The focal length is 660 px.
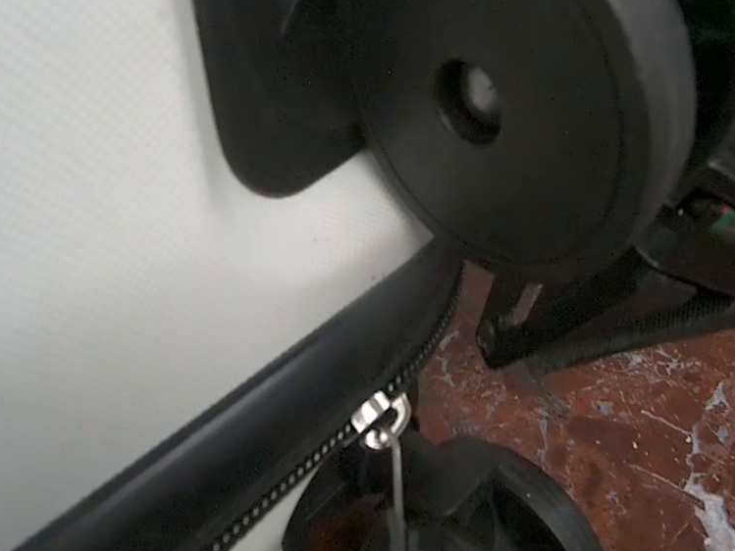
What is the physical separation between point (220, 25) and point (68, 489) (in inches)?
2.37

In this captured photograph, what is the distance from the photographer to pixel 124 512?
0.327 ft

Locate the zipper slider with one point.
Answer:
[384, 416]

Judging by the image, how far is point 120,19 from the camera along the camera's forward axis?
0.242ft

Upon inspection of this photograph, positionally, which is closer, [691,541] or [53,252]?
[53,252]

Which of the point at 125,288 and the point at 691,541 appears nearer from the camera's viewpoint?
the point at 125,288

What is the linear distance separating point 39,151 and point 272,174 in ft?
0.114

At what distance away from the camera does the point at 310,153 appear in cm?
10.5

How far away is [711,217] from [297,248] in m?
0.100

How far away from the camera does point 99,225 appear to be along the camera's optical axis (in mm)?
82

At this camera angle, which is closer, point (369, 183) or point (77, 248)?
point (77, 248)

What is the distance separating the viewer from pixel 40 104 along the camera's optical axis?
7.1 cm

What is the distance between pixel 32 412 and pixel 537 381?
24.4 cm

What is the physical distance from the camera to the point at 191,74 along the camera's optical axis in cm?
8.4

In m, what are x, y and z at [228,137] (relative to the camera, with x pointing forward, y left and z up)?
(0.092, 0.019, 0.018)

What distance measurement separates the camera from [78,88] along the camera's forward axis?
0.073 metres

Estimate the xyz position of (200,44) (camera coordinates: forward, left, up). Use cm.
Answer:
(8.4, 2.1, 2.8)

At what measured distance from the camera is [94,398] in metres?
0.091
